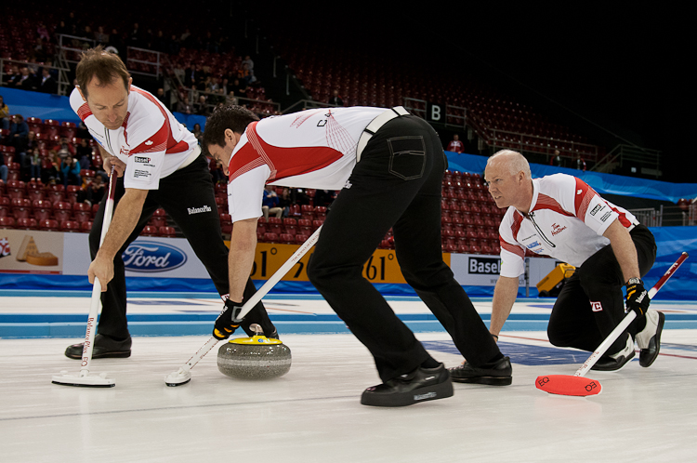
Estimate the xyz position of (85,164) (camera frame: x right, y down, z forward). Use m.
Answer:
(-4.90, -1.25, 10.85)

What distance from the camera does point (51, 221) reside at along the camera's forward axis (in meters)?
9.62

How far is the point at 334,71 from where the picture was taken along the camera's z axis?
19.4 m

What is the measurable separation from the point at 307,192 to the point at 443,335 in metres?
9.00

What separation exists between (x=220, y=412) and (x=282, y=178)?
2.86ft

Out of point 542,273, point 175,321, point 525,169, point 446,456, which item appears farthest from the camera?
point 542,273

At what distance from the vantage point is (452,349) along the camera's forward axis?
386cm

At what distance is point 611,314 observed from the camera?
9.19 ft

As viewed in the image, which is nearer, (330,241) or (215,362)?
(330,241)

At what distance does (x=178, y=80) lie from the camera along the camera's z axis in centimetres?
1349

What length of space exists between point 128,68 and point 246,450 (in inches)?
545

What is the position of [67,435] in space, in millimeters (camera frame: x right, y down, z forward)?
(-716, 519, 1486)

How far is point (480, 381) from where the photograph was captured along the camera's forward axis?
7.99 feet

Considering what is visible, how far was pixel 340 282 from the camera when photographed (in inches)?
73.9

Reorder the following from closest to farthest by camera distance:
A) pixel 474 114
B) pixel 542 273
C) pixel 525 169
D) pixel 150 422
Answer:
pixel 150 422, pixel 525 169, pixel 542 273, pixel 474 114

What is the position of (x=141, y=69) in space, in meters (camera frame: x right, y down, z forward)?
(-4.96, -3.89, 14.00)

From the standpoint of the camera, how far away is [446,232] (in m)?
14.3

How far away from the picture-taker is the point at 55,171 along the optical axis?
1059 cm

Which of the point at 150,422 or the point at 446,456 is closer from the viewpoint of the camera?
the point at 446,456

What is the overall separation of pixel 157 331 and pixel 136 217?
217cm

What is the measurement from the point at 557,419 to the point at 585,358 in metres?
1.89

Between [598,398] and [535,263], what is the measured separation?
11.4 metres

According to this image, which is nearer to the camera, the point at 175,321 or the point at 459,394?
the point at 459,394
